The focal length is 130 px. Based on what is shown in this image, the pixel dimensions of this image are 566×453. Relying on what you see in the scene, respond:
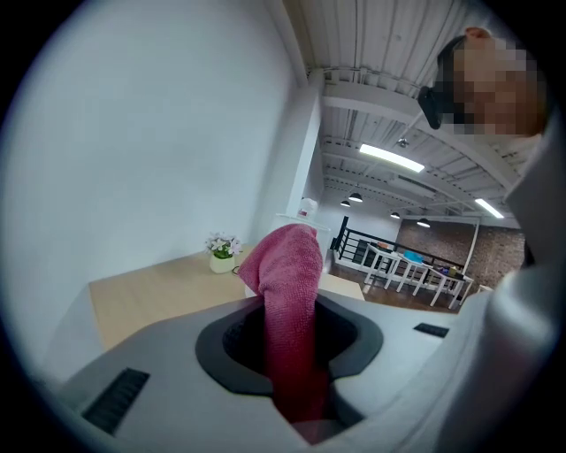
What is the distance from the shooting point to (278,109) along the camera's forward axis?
1.075m

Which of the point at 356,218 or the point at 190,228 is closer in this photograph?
the point at 190,228

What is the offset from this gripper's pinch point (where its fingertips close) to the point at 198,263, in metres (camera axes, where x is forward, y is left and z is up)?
(0.523, 0.478, -0.166)

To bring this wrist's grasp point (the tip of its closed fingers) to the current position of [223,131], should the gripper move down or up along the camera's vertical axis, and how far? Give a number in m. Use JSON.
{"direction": "up", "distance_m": 0.596}

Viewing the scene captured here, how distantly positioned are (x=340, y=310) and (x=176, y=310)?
0.522 metres

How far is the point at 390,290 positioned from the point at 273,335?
3.753m

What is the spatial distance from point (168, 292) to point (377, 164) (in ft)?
14.275

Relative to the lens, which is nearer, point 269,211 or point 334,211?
point 269,211

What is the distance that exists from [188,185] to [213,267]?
440 millimetres

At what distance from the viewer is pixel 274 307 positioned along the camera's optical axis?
8.2cm

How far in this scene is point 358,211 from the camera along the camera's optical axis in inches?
187.54

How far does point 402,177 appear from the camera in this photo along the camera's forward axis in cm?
314.1

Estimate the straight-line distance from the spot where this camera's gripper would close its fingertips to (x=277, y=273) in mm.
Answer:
26

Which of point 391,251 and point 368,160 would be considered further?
point 368,160

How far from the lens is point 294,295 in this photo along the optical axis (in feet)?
0.267

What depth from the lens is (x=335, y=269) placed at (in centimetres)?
319.7

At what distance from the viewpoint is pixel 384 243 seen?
2.840 meters

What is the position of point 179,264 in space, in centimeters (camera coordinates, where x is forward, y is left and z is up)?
(55.4, 53.7, -21.4)

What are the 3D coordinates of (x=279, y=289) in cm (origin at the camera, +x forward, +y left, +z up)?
(8.6, 0.4, -4.6)

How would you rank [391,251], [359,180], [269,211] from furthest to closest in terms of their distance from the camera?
[359,180] > [391,251] > [269,211]

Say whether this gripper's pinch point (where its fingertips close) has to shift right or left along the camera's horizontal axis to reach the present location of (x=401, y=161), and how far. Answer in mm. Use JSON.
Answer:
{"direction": "right", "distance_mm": 2029}

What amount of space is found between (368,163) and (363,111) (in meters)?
2.084

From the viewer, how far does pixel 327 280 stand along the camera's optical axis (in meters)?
0.849

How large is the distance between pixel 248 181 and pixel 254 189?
0.420 ft

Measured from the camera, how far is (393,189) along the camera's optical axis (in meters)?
4.149

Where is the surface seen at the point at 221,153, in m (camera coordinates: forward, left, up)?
(0.713, 0.387, 0.423)

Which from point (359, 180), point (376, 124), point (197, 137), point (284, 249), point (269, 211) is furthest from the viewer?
point (359, 180)
